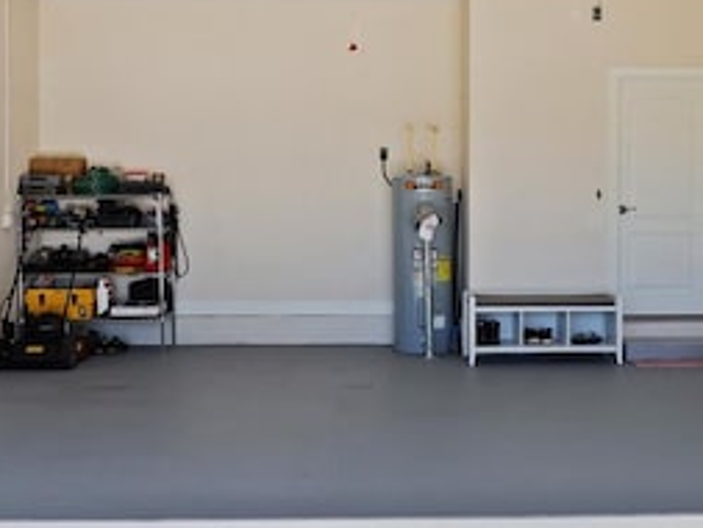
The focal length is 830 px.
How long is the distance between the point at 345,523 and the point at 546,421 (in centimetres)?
199

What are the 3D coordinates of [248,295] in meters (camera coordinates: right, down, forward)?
(-0.93, 0.27, 7.67)

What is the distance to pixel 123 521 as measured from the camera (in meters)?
3.50

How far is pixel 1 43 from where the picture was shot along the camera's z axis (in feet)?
21.9

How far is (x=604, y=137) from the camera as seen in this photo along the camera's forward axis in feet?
23.1

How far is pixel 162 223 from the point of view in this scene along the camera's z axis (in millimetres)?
7235

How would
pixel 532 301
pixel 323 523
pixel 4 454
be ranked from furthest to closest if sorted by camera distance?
pixel 532 301 → pixel 4 454 → pixel 323 523

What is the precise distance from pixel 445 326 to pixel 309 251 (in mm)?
1424

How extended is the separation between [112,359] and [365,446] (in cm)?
325

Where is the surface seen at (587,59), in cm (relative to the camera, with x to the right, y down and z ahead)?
(203, -176, 700)

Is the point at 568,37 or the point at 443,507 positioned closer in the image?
the point at 443,507

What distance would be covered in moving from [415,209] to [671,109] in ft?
7.79

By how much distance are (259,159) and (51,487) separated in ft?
13.7

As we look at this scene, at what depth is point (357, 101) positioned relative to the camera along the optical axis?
7.51 metres

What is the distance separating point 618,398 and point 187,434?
280 centimetres

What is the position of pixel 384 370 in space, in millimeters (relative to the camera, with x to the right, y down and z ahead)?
(263, 804, 6481)

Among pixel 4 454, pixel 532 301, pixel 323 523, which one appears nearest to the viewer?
pixel 323 523

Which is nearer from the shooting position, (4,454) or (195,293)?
(4,454)

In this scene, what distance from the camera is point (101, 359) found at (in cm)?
706

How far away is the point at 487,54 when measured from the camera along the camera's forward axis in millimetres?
6980

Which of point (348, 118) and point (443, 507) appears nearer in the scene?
point (443, 507)

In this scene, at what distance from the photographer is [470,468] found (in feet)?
13.7

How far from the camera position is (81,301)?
22.6ft
